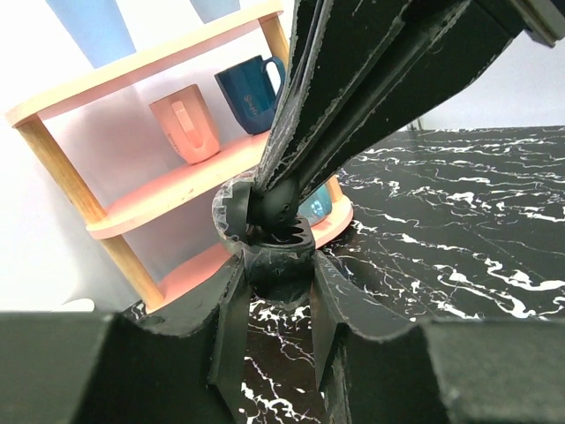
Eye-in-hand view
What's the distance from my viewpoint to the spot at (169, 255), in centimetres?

Approx. 66.4 centimetres

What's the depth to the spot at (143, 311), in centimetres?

Approx. 61.9 centimetres

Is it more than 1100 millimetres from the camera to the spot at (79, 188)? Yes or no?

No

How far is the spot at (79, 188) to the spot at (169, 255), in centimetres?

Approx. 23.3 centimetres

